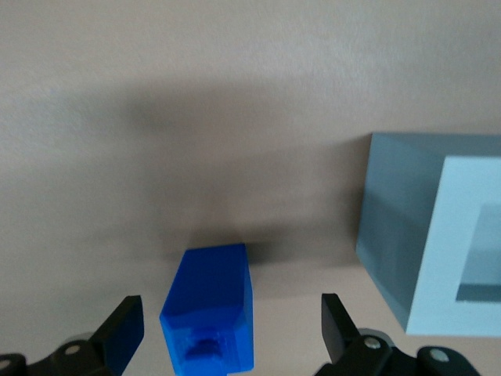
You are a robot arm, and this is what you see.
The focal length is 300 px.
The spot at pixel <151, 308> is 0.0 centimetres above the table.
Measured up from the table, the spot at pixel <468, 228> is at 8.2 centimetres.
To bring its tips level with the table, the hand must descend 6.8 centimetres.
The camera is 20.0 centimetres above the table.
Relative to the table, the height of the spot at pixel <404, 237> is 6.2 centimetres.
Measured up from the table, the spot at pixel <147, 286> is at 0.0 centimetres.
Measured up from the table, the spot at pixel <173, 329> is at 7.7 centimetres.
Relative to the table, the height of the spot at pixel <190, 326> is 7.6 centimetres.
